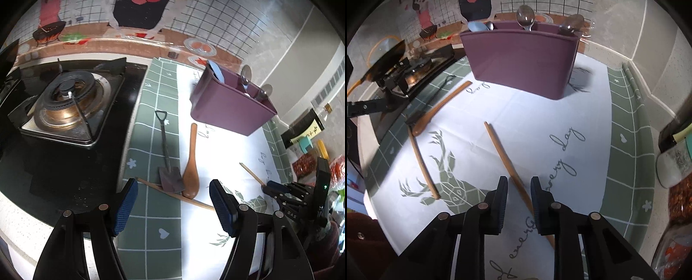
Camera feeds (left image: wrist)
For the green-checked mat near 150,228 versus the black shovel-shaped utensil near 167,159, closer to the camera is the green-checked mat.
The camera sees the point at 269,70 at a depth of 377 mm.
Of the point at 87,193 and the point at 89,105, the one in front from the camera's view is the point at 87,193.
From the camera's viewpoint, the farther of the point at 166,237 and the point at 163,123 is the point at 163,123.
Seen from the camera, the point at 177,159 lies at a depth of 214 mm.
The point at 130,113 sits 226 mm from the camera.
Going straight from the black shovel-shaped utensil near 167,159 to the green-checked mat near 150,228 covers 107 mm.
